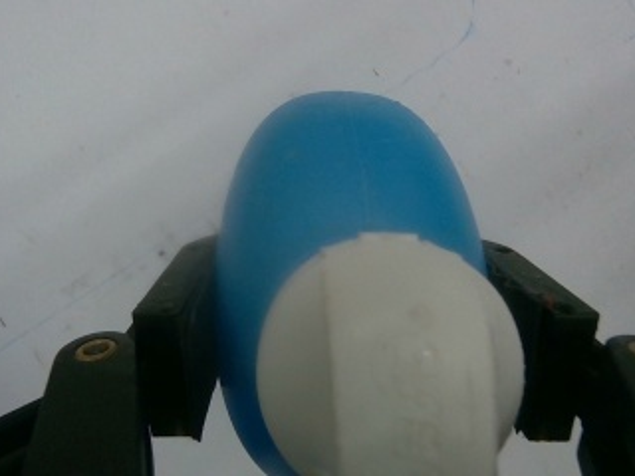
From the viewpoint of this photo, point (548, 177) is 251 millimetres away.
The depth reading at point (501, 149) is 249 millimetres.
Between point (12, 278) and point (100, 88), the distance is 115 millimetres.
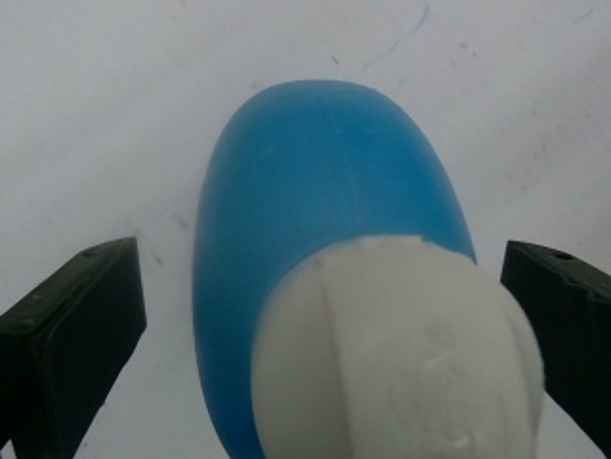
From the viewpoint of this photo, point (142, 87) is 220 millimetres away.
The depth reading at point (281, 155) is 69 millimetres.
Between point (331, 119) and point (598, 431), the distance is 71 millimetres.
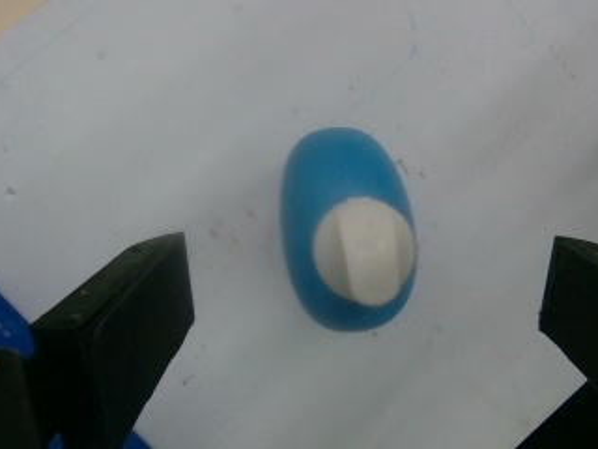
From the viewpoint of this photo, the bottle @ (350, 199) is 142 millimetres away.
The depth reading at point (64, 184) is 312 millimetres.
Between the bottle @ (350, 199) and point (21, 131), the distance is 285 millimetres.
